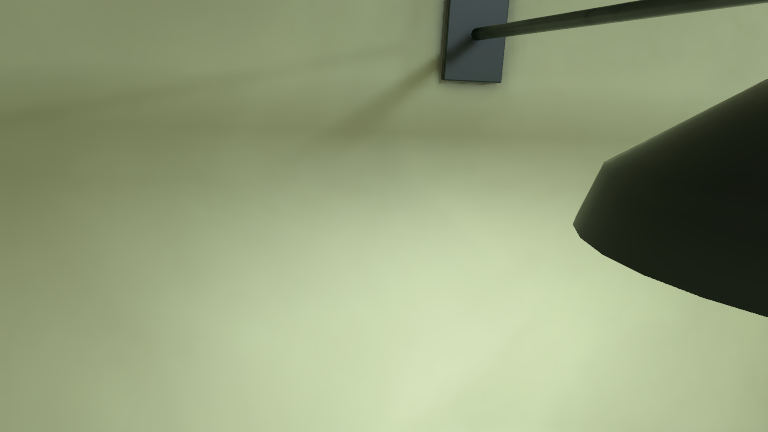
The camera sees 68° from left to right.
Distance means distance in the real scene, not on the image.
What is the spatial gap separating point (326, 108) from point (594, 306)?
0.512 metres

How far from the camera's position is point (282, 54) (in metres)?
0.725

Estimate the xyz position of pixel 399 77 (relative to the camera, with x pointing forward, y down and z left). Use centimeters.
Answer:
(75.6, -18.2, -2.0)

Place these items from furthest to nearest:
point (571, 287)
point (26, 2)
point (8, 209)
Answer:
point (571, 287)
point (8, 209)
point (26, 2)

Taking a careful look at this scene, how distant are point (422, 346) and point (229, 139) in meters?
0.410

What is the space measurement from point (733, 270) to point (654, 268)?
0.028 metres

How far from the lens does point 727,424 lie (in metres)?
0.999

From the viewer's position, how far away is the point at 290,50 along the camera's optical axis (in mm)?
725

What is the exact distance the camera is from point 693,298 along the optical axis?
92.1cm

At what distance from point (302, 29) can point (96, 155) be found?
0.992 feet

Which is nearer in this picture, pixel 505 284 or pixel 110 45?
pixel 110 45

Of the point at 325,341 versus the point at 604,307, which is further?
the point at 604,307

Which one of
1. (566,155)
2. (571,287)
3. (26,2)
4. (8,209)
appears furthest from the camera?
(571,287)

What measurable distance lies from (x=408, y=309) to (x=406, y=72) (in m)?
0.338

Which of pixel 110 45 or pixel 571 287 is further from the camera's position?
pixel 571 287

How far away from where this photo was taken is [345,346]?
842 millimetres

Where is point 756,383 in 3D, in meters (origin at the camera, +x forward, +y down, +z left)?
(0.986, 0.287, -0.639)

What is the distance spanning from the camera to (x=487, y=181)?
2.667 feet

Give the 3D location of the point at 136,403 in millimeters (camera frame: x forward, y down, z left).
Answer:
(812, 265, 350)

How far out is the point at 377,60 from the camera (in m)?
0.746

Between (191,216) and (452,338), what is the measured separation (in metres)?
0.417

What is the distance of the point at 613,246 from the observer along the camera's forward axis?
24.0 cm

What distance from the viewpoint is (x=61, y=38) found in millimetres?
680
